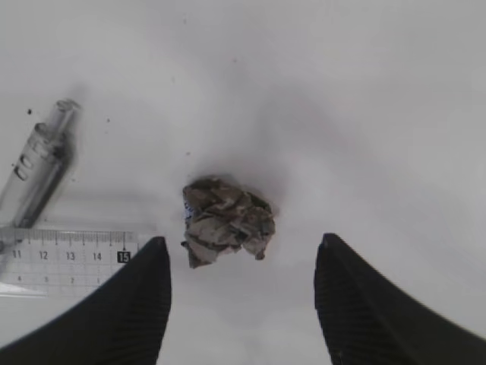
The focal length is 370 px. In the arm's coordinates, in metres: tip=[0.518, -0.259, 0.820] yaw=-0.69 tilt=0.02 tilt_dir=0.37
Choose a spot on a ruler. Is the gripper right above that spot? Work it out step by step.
Ruler: pixel (44, 262)
Where the gripper would land: (239, 221)
Gap right in the picture: about -0.077 m
Gap up in the picture: about -0.022 m
Picture right, in the arm's axes = (cos(yaw), sin(yaw)) = (cos(-0.69), sin(-0.69)) = (0.771, -0.637)
Picture up, in the arm's axes = (-sin(yaw), cos(yaw)) = (0.637, 0.771)
Move = gap right * picture right + gap up * picture up = -0.077 * (0.771, -0.637) + (-0.022) * (0.637, 0.771) = (-0.073, 0.032) m
Goal = tip + move = (0.518, -0.259) + (-0.073, 0.032) = (0.445, -0.227) m
Distance to move = sqrt((-0.073)^2 + 0.032^2) = 0.080 m
Lined up (within 0.02 m)? 0.080 >= 0.02, so no
